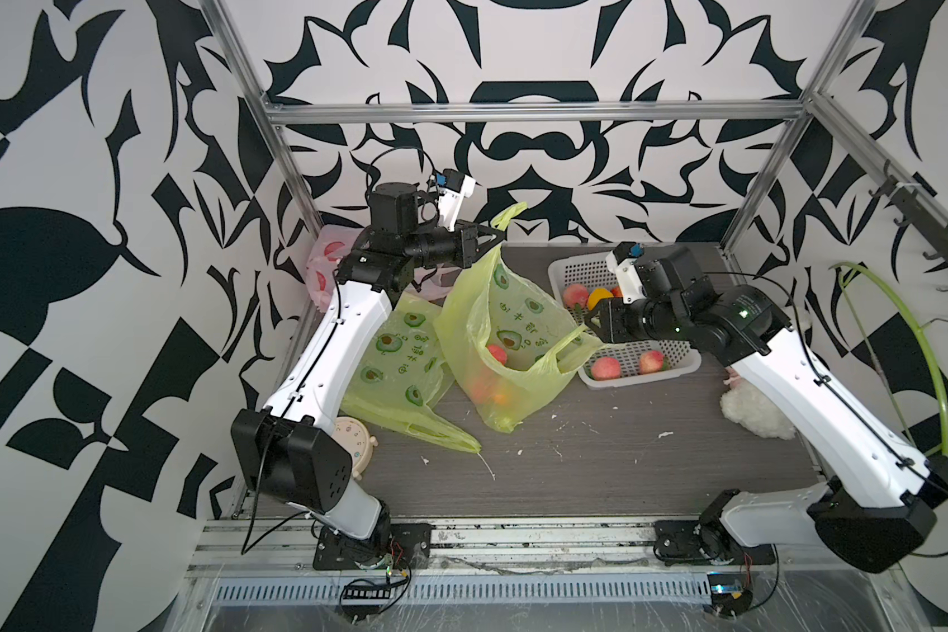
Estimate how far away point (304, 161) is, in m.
1.048
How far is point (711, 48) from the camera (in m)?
0.863
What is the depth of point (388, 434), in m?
0.880
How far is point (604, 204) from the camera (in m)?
1.172
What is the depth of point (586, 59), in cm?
88.0
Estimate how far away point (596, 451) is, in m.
0.866
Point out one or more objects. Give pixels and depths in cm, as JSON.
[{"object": "aluminium frame bar", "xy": [274, 110], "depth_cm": 93.0}, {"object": "peach back basket", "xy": [652, 361], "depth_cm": 92.5}]
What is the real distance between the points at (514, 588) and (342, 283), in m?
0.586
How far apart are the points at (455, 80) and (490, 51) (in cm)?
9.7
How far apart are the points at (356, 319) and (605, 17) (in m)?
0.740
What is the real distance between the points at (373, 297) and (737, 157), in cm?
97.0
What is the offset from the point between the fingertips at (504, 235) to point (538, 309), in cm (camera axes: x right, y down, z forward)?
6.1, 12.8, 5.1
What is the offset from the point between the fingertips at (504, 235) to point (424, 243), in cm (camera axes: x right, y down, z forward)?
-11.7, 2.3, -9.3
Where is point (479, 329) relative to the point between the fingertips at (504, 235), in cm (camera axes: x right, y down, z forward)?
-4.4, 16.1, 2.2
